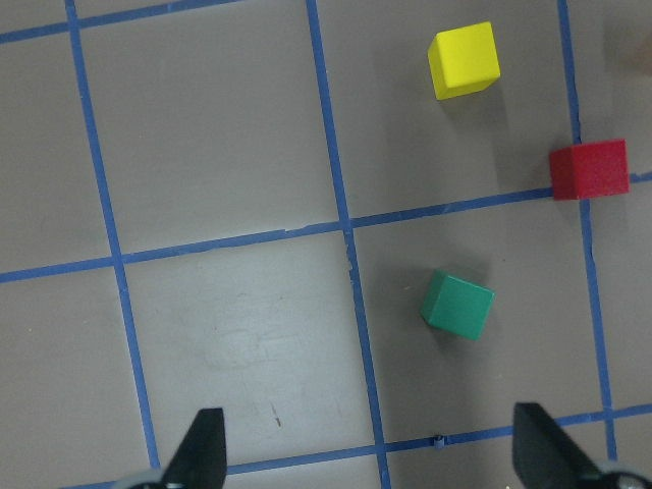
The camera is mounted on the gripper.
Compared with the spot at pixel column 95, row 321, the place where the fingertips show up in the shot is lower.
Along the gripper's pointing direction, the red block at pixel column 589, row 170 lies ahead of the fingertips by 28 centimetres.
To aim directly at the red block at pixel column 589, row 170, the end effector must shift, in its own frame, up.
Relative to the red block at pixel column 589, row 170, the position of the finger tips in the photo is lower.
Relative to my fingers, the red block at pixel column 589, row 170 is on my right.
